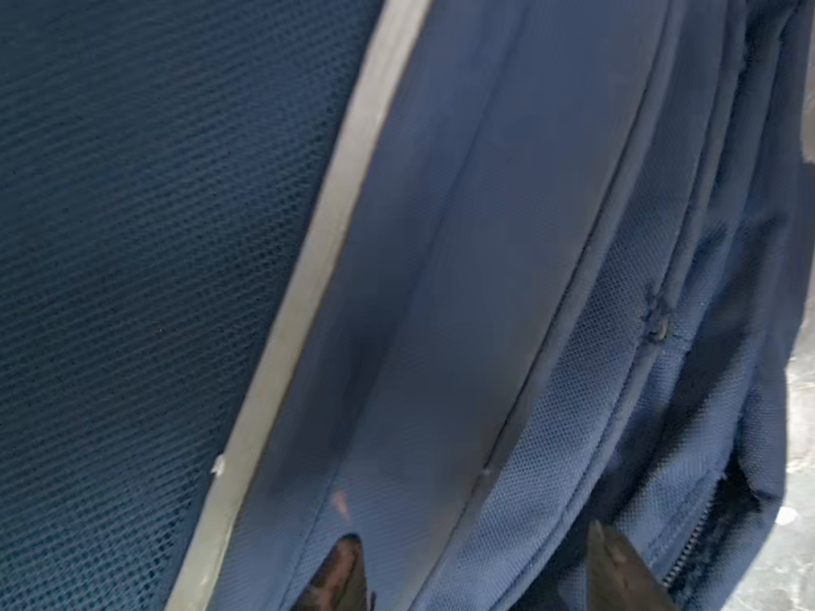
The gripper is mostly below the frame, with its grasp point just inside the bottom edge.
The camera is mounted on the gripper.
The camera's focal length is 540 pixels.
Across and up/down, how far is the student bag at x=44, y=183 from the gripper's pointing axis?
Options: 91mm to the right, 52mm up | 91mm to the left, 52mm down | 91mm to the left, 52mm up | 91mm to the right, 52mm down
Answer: 91mm to the left, 52mm up
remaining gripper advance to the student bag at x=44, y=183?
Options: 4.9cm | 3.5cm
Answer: 4.9cm
